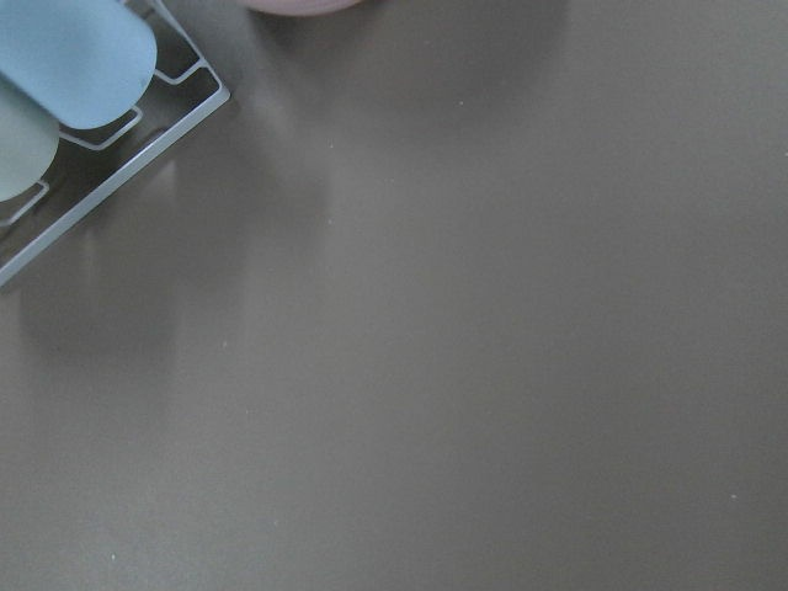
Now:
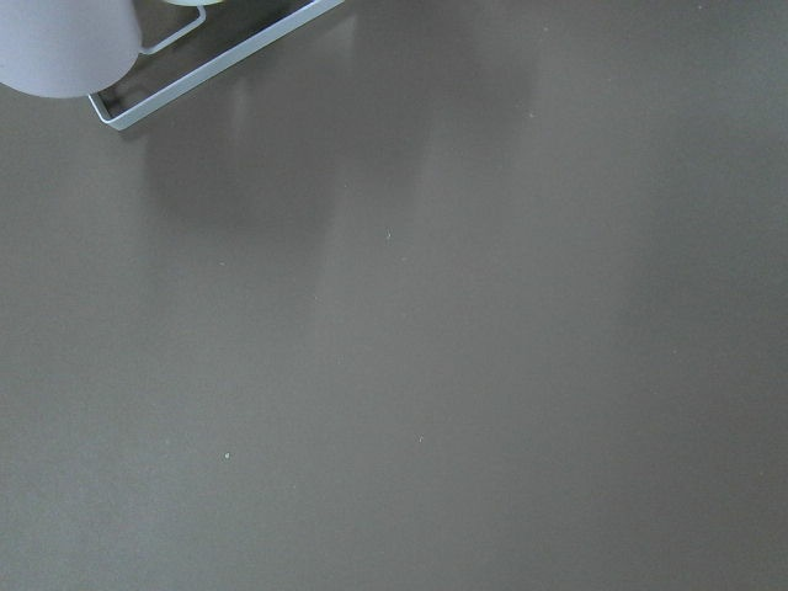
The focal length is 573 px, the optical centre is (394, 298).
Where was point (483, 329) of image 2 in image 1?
[315, 416]
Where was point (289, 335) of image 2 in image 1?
[153, 444]
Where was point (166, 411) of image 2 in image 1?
[61, 524]
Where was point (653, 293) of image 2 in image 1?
[458, 362]
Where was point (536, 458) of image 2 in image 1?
[377, 527]
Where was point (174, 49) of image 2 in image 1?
[32, 215]
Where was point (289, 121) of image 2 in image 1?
[131, 259]
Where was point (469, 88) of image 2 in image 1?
[275, 206]
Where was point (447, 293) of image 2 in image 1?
[280, 388]
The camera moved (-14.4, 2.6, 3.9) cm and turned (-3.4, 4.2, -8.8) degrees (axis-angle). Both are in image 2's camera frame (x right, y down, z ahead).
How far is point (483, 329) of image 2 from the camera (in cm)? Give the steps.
Match in image 1: (315, 416)
Lens distortion: small
Without the rotation = (315, 416) rotated by (3.4, -4.2, 8.8) degrees = (258, 366)
Parallax in x = 258 - 483 = -225 px
Pixels from centre = 258 - 394 = -136 px
Depth = (focal length × move right - pixels from centre × move ahead) / parallax = (573 × (-14.4) - (-136) × 3.9) / (-225) = (-8251.2 - (-530.4)) / (-225) = -7720.8 / (-225) = 34.3 cm
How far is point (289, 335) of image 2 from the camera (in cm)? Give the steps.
Match in image 1: (153, 444)
Lens distortion: small
Without the rotation = (153, 444) rotated by (3.4, -4.2, 8.8) degrees = (88, 370)
Parallax in x = 88 - 289 = -201 px
Pixels from centre = 88 - 394 = -306 px
Depth = (focal length × move right - pixels from centre × move ahead) / parallax = (573 × (-14.4) - (-306) × 3.9) / (-201) = (-8251.2 - (-1193.4)) / (-201) = -7057.8 / (-201) = 35.1 cm
